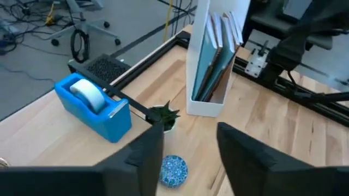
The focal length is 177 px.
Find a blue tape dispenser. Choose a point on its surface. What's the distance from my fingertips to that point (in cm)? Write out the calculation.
Where the fingertips would meet: pixel (192, 130), depth ≈ 11.0 cm
Blue tape dispenser: pixel (92, 106), depth ≈ 25.4 cm
Ahead = object depth − fingertip depth = 25.4 − 11.0 = 14.4 cm
Right of the fingertips ≈ -13.1 cm
Down from the fingertips ≈ -0.9 cm
Total distance = √(ahead² + right² + down²) = √(14.4² + (-13.1)² + (-0.9)²) = 19.5 cm
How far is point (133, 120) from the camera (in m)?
0.298
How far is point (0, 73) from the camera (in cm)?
152.6
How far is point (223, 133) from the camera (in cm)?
9.4
